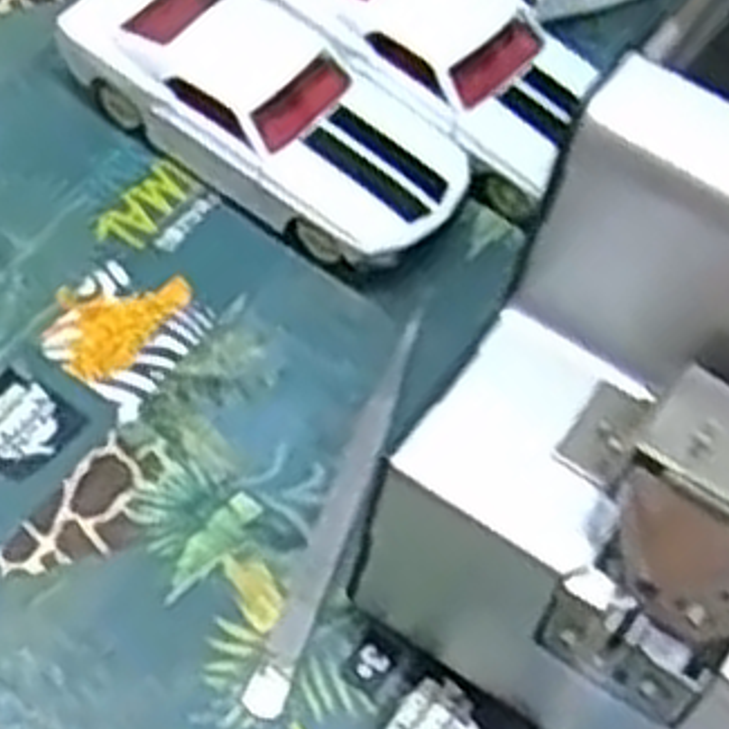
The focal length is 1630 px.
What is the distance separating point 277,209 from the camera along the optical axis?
48.3 centimetres

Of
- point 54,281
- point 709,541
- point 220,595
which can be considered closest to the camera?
point 709,541

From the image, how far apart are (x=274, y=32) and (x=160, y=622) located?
18.2 cm

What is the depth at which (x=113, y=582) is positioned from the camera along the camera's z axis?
1.403 ft

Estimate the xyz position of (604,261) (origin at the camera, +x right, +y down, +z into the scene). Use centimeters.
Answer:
(5.6, -2.4, 39.1)

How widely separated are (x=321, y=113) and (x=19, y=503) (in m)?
0.15

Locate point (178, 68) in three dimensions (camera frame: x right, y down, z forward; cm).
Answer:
(-5.5, -8.7, 48.1)

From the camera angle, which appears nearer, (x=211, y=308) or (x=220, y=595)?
(x=220, y=595)

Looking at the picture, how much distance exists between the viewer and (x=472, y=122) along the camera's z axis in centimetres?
49.2

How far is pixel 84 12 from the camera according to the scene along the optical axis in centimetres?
49.4

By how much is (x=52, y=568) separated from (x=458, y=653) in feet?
0.36

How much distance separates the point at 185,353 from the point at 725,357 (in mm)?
163

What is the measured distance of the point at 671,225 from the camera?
38.8cm

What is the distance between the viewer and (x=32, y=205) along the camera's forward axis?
0.49 metres

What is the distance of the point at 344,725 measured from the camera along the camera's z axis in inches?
16.25

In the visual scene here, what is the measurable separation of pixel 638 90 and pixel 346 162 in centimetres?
15.5

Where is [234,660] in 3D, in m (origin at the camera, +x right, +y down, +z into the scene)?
(-0.033, 0.076, 0.417)

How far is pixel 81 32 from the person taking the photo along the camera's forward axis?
491mm

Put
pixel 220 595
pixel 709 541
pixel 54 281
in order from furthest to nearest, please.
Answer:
pixel 54 281 > pixel 220 595 > pixel 709 541

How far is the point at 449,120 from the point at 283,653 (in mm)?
171

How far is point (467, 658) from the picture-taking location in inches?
16.66

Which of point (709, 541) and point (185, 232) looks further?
point (185, 232)
